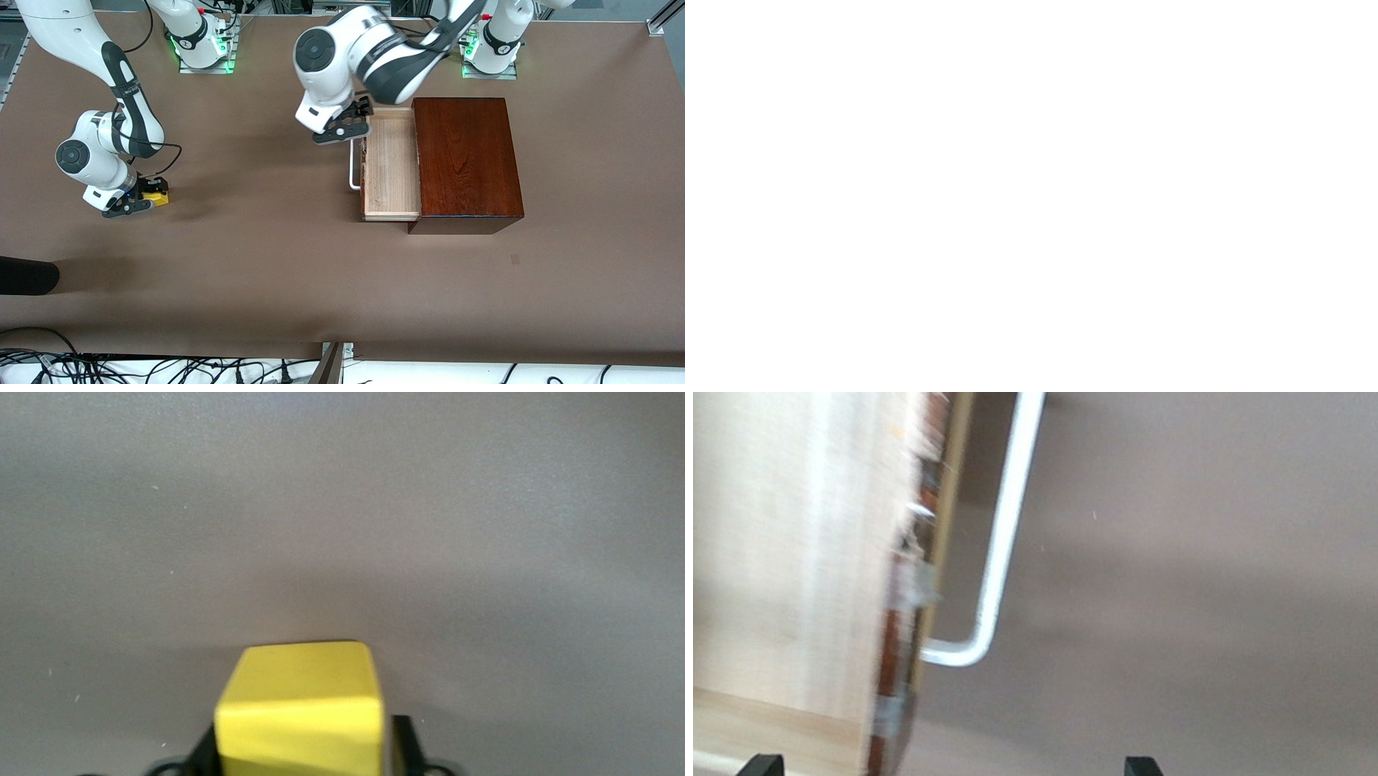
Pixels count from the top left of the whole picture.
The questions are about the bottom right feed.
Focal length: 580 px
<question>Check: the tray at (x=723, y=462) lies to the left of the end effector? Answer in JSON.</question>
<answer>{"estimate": true}</answer>
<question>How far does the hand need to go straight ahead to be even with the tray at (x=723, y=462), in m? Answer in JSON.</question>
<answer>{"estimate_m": 0.141}</answer>
